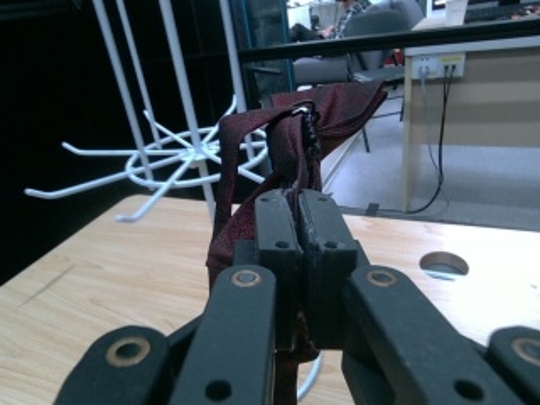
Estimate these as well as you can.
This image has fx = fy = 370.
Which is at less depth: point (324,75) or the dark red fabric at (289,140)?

dark red fabric at (289,140)

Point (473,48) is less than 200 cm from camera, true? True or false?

True.

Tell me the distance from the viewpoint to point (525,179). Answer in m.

1.770

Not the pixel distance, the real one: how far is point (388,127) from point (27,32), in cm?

223.2

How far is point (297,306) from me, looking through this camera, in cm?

8.5

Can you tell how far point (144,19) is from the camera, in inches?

49.5

